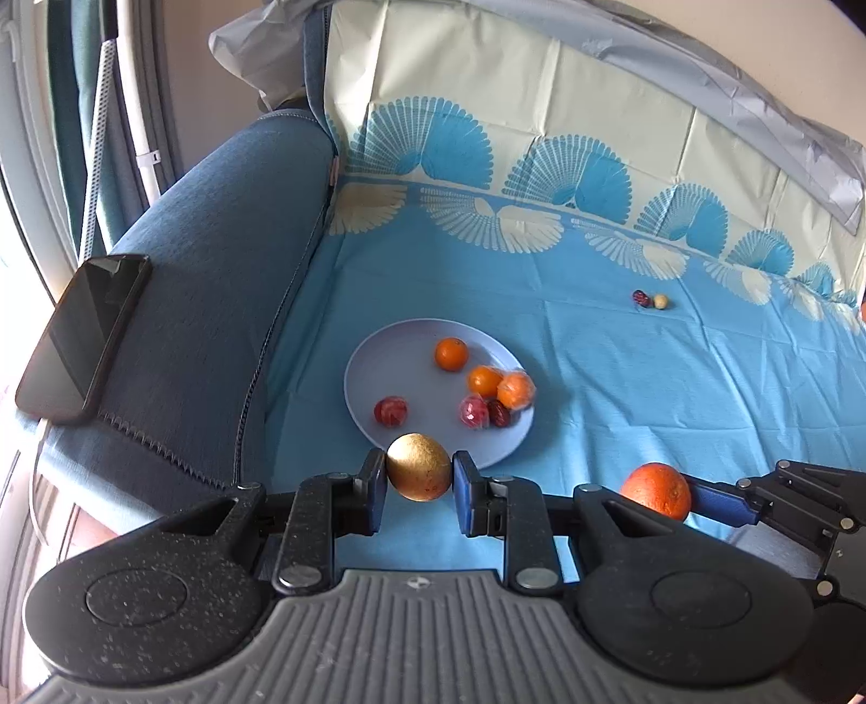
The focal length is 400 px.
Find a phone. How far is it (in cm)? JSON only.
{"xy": [122, 279], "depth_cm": 25.1}
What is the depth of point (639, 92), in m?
0.55
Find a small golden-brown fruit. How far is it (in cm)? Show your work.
Location: (419, 463)
Endpoints: (419, 434), (419, 501)
Apparent span = 501 - 434 = 67 px
True span ≈ 2.4 cm
Distance from the camera = focal length * true span / apparent span = 400 * 2.4 / 67 = 14.3 cm
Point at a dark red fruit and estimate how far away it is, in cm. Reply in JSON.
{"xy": [500, 416], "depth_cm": 39.4}
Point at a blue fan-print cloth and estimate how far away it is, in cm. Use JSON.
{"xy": [735, 379], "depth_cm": 49.3}
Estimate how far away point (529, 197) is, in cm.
69.4
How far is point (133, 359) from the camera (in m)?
0.23
